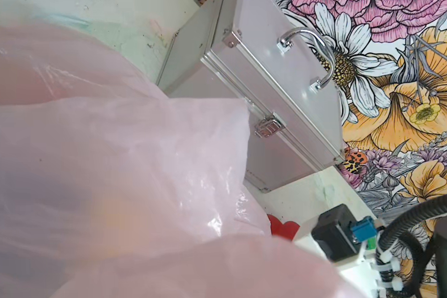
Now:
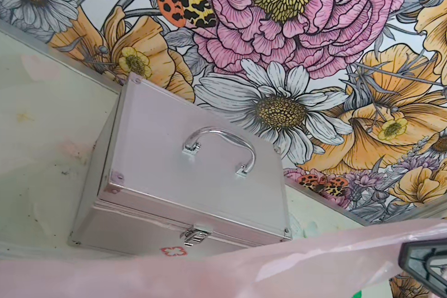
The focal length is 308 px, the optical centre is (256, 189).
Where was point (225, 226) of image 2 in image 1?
[297, 123]
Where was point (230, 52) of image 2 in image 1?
out of view
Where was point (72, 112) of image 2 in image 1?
out of view
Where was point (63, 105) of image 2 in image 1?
out of view
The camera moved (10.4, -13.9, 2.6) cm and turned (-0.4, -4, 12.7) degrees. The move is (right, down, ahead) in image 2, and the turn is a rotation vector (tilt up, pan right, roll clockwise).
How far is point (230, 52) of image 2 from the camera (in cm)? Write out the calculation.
In image 1: out of view, so can't triangulate
Estimated depth ≈ 53.6 cm
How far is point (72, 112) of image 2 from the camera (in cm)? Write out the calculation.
In image 1: out of view, so can't triangulate
Estimated depth ≈ 46.8 cm
